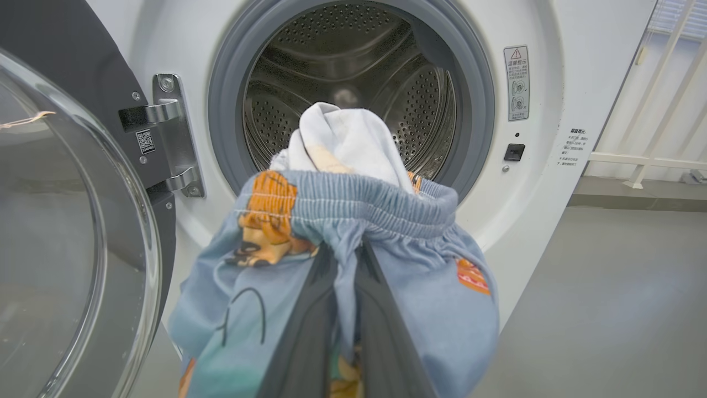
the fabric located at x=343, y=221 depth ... 8.9 centimeters.
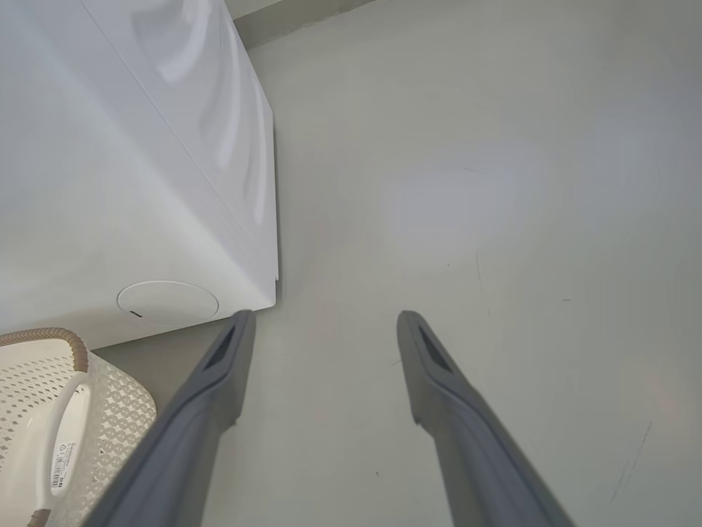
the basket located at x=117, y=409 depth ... 32.4 centimeters.
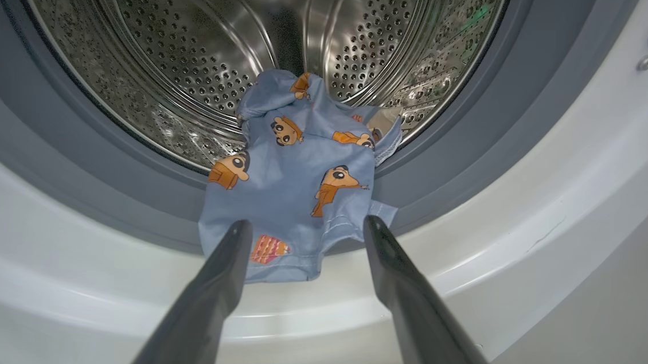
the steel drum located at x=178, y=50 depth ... 44.9 centimeters.
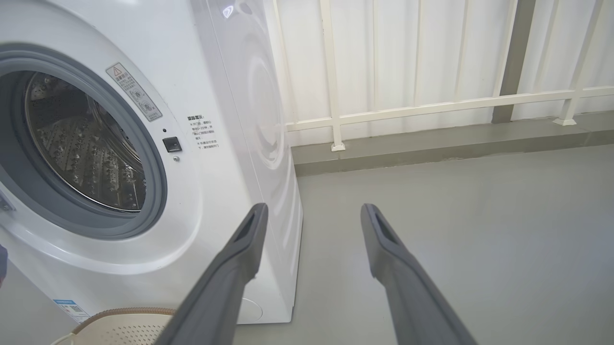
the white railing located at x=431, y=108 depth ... 106.2 centimeters.
